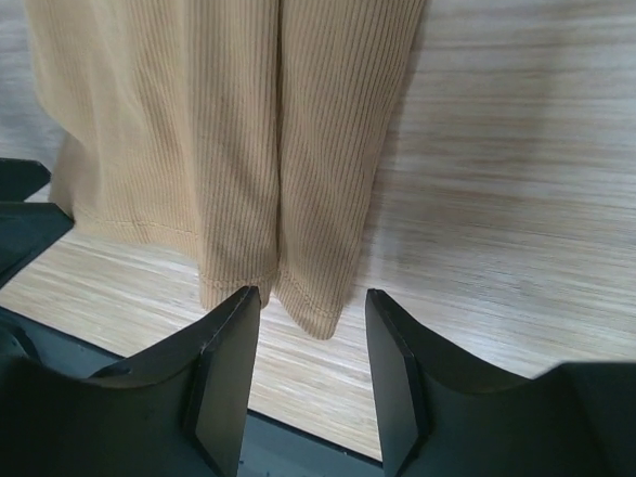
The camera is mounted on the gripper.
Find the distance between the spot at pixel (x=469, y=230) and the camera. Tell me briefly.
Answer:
Approximately 0.131 m.
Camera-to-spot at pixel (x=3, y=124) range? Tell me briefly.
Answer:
Its depth is about 0.223 m.
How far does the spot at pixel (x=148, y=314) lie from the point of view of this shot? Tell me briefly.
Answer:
0.259 m, roughly.
